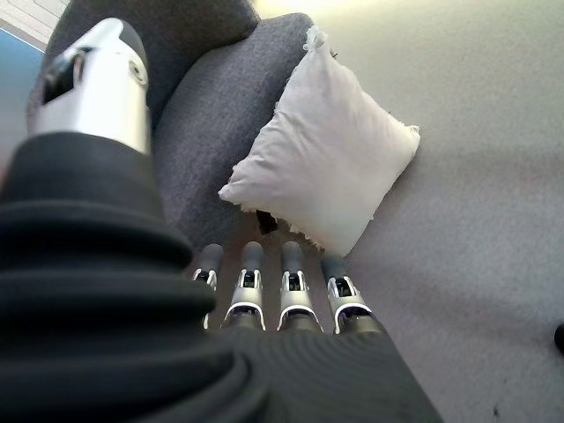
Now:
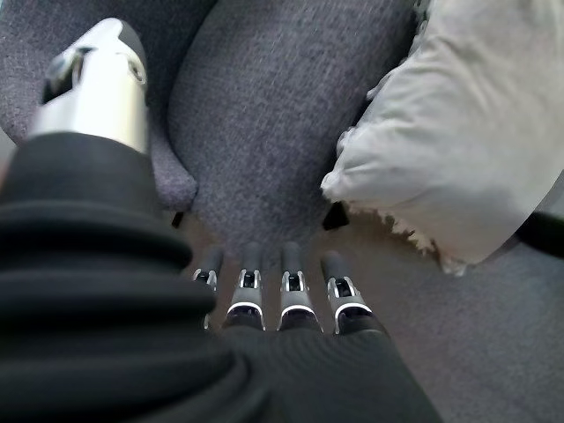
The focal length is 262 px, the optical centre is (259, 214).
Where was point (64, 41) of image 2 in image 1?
hidden
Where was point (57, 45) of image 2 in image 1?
hidden
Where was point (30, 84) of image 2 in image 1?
hidden
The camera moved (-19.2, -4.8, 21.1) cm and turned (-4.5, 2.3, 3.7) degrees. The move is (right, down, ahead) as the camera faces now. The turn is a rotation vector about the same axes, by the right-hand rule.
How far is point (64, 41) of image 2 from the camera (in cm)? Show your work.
In image 1: hidden, so can't triangulate
Estimated depth ~ 48.2 cm
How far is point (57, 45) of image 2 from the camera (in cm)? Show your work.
In image 1: hidden, so can't triangulate
Estimated depth ~ 47.8 cm
